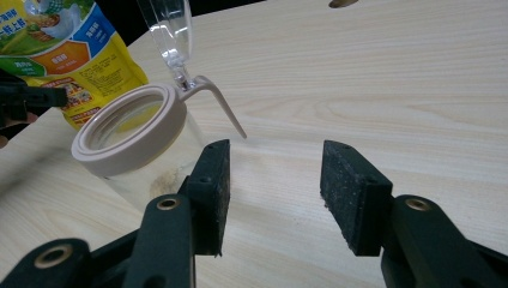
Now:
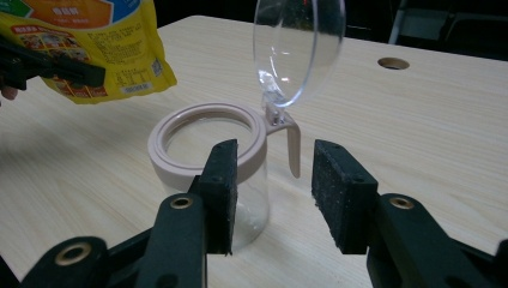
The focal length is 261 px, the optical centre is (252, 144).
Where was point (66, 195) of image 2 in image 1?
[53, 220]
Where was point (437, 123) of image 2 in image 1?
[391, 42]
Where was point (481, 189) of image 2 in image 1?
[438, 91]
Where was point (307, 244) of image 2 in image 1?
[266, 197]
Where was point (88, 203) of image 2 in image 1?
[71, 221]
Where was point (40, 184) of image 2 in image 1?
[31, 218]
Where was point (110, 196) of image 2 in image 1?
[90, 209]
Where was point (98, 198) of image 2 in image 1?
[80, 214]
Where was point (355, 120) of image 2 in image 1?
[308, 68]
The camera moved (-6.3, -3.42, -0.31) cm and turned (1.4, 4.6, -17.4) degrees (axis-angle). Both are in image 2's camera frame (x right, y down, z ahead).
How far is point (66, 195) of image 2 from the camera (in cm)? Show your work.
Match in image 1: (53, 220)
Lens distortion: small
Corrected for the turn = (53, 220) rotated by (-1.4, -4.6, 17.4) degrees = (1, 161)
Parallax in x = 1 - 66 = -65 px
Pixels from centre = 1 - 252 = -251 px
Depth = (focal length * move right - pixels from centre * move ahead) / parallax = (261 * (-6.3) - (-251) * (-0.31)) / (-65) = (-1644.3 - 77.81) / (-65) = -1722.11 / (-65) = 26.5 cm
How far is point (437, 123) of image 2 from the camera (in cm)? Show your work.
Match in image 1: (391, 42)
Lens distortion: small
Corrected for the turn = (391, 42) rotated by (-1.4, -4.6, 17.4) degrees = (386, 94)
Parallax in x = 386 - 437 = -51 px
Pixels from centre = 386 - 252 = 134 px
Depth = (focal length * move right - pixels from centre * move ahead) / parallax = (261 * (-6.3) - 134 * (-0.31)) / (-51) = (-1644.3 - (-41.54)) / (-51) = -1602.76 / (-51) = 31.4 cm
